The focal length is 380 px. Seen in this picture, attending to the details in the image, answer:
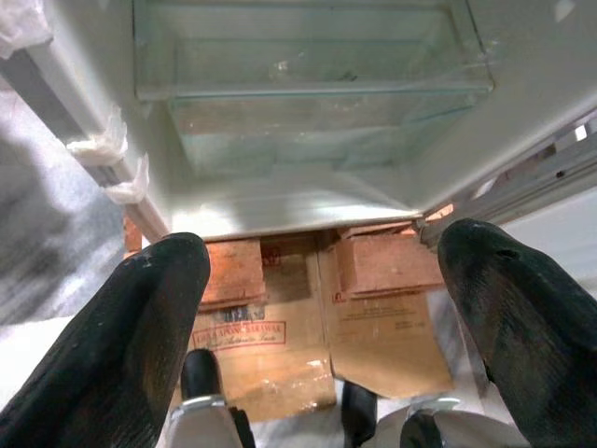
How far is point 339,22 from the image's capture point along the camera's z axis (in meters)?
0.439

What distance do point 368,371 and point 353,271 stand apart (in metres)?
0.235

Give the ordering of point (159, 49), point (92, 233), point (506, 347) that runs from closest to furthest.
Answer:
point (506, 347) → point (159, 49) → point (92, 233)

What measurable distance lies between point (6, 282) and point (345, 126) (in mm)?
635

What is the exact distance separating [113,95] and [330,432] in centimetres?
67.7

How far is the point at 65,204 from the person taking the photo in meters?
0.701

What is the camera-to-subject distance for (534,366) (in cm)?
6.7

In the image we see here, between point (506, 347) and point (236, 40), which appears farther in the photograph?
point (236, 40)

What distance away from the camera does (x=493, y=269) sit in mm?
77

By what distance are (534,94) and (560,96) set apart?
0.096ft

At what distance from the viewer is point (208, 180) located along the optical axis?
0.540 metres

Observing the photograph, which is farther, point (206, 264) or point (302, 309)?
point (302, 309)

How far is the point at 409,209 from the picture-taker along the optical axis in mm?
592

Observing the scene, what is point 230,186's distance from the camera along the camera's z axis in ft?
1.795

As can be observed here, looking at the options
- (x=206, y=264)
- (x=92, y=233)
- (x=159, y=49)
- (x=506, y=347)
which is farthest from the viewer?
(x=92, y=233)

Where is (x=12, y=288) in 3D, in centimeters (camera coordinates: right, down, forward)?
(-49.9, 11.2, 65.3)

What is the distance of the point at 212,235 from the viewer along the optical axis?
1.745 ft

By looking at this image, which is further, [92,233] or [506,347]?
[92,233]

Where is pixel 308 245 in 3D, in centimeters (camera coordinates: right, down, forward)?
(1.5, 4.4, 76.8)

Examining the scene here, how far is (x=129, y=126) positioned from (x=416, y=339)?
67.7cm

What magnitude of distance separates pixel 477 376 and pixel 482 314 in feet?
2.729

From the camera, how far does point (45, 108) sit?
0.624ft

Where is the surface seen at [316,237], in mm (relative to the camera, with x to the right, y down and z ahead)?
(32, 27, 769)
